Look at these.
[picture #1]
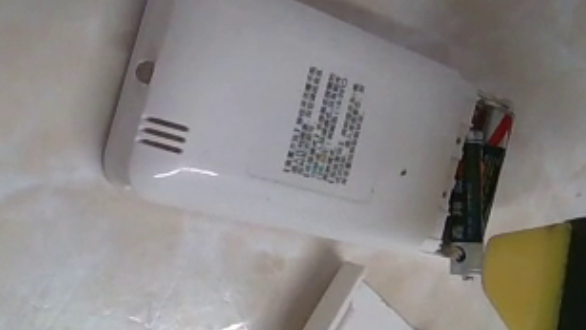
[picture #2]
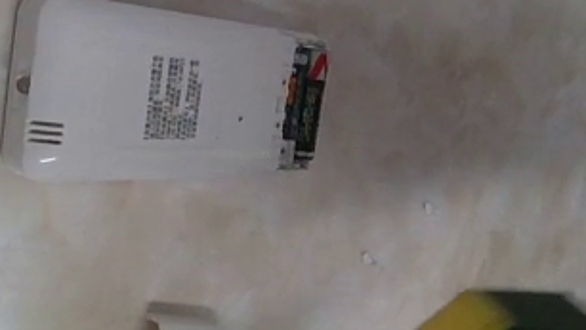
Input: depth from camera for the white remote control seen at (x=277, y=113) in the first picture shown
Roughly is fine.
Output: Approximately 17 centimetres.
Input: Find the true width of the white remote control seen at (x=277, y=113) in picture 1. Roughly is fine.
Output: Approximately 5 centimetres.
